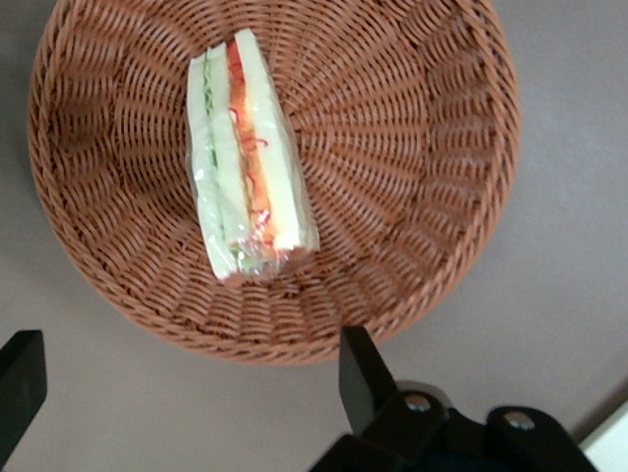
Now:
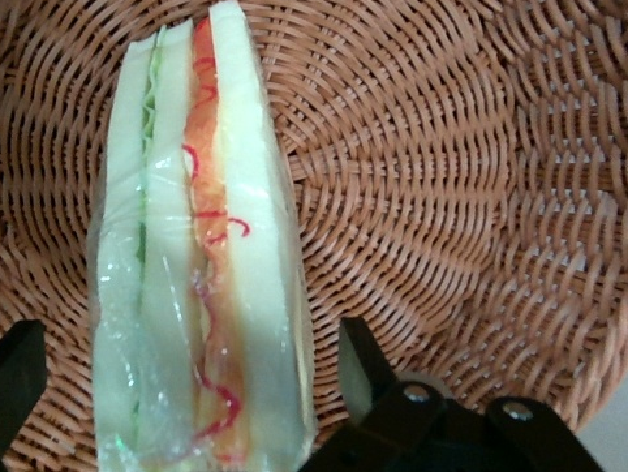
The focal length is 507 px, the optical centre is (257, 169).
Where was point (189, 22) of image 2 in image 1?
[224, 44]
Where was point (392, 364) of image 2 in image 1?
[370, 244]
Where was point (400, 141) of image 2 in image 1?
[355, 100]
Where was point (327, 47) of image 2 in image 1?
[305, 49]
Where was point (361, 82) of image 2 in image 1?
[327, 67]
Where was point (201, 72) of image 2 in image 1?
[234, 71]
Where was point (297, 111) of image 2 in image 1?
[292, 88]
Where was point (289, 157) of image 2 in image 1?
[290, 116]
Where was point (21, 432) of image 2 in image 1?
[148, 296]
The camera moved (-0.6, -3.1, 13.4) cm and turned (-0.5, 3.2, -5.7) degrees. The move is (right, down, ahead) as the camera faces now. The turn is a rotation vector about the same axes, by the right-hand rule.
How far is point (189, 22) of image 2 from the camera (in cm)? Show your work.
Same point in image 1: (224, 44)
Lens distortion: small
Without the rotation = (224, 44) rotated by (0.5, -3.2, 5.7) degrees = (208, 35)
Parallax in x = 208 - 189 = 19 px
Pixels from centre = 208 - 257 = -49 px
Depth = (focal length * move right - pixels from centre * move ahead) / parallax = (507 * (-0.6) - (-49) * 13.4) / 19 = (-304.2 - (-656.6)) / 19 = 352.4 / 19 = 18.5 cm
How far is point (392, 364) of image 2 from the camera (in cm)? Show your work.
Same point in image 1: (370, 244)
Lens distortion: small
Without the rotation = (370, 244) rotated by (0.5, -3.2, 5.7) degrees = (333, 248)
Parallax in y = 248 - 364 = -116 px
Pixels from centre = 248 - 169 = 79 px
Depth = (focal length * move down - pixels from centre * move ahead) / parallax = (507 * (-3.1) - 79 * 13.4) / (-116) = (-1571.7 - 1058.6) / (-116) = -2630.3 / (-116) = 22.7 cm
